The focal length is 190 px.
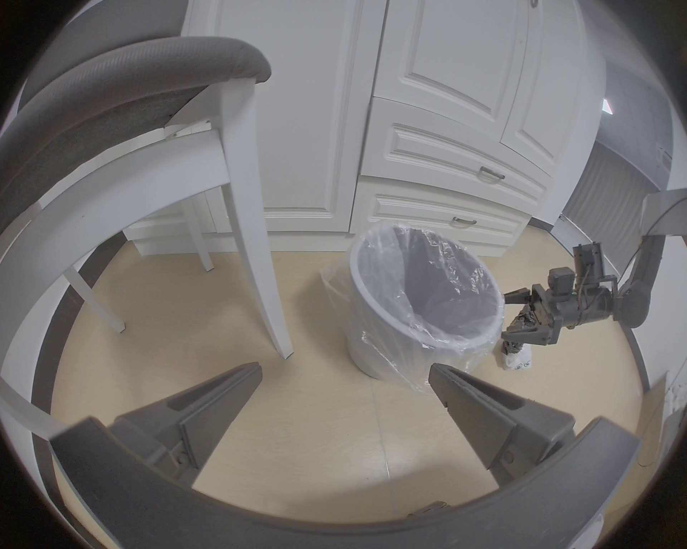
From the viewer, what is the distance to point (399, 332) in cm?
17.4

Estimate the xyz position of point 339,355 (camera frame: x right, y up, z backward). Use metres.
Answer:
(-0.009, -0.172, -0.381)

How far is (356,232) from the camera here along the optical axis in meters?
0.562

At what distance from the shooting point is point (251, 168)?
11.6 cm

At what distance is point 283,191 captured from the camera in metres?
0.435

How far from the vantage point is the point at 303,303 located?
46.2 centimetres

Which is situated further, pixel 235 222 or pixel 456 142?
pixel 456 142

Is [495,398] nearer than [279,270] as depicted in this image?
Yes

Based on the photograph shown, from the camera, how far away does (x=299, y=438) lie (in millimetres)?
257

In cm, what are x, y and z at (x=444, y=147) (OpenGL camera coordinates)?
(25.4, 32.0, -36.9)

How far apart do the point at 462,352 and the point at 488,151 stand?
55.0cm

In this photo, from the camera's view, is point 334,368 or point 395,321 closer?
point 395,321

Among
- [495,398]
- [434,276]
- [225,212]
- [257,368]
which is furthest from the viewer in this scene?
[225,212]

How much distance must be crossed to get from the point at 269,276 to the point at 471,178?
23.05 inches

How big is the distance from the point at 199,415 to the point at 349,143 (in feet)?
1.576

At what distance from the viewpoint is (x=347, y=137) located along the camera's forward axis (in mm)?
357

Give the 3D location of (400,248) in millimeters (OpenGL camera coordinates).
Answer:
(100, 47, -314)

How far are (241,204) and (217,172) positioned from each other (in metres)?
0.031

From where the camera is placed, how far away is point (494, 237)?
633mm

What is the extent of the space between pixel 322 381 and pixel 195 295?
16.12 inches

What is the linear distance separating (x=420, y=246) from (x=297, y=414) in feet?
1.255

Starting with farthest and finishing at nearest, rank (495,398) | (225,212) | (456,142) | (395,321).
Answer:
1. (225,212)
2. (456,142)
3. (395,321)
4. (495,398)

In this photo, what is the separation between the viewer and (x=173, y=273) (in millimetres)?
463
